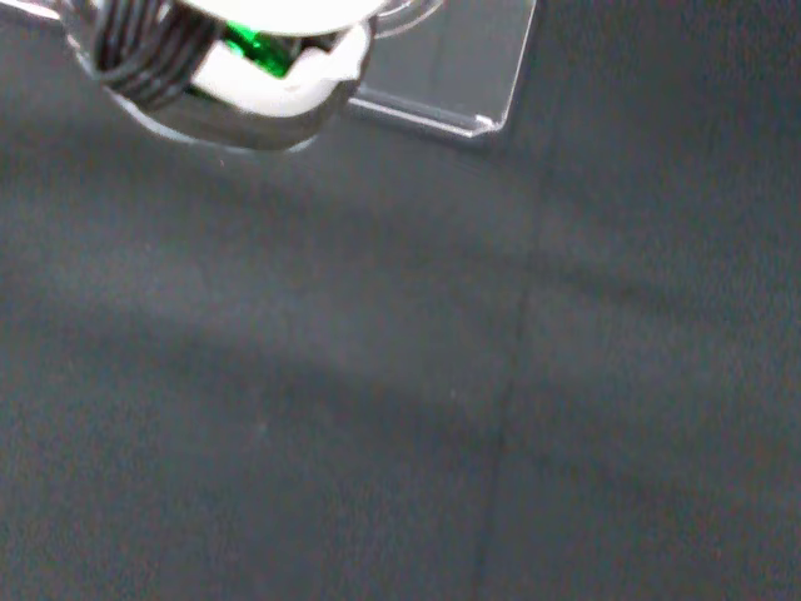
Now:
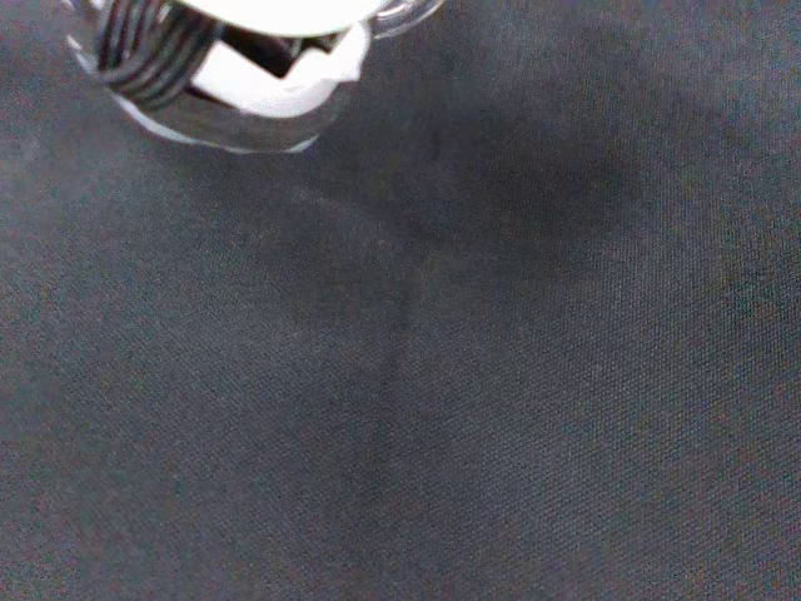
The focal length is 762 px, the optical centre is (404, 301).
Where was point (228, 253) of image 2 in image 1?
[382, 506]
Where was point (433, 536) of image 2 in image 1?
out of view
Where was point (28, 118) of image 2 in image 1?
[260, 404]
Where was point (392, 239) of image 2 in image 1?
[478, 502]
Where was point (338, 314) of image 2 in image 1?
[447, 551]
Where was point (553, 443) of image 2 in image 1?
out of view
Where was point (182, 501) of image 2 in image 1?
out of view
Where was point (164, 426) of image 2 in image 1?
out of view
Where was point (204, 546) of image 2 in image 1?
out of view
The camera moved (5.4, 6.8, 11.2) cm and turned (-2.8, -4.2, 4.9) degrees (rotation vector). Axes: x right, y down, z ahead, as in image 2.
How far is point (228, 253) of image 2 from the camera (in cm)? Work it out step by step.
Same point in image 1: (382, 506)
Lens distortion: small
Corrected for the turn = (382, 506) rotated by (2.8, 4.2, -4.9) degrees = (454, 466)
Disparity in x = 454 − 228 = 226 px
Pixels from centre = 454 − 404 = 50 px
Depth = (focal length × move right − pixels from centre × move ahead) ÷ disparity = (762 × 5.4 − 50 × 11.2) ÷ 226 = (4114.8 − 560) ÷ 226 = 3554.8 ÷ 226 = 15.7 cm
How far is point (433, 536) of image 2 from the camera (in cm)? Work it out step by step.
Same point in image 1: out of view, so can't triangulate
Estimated depth ≈ 13.7 cm
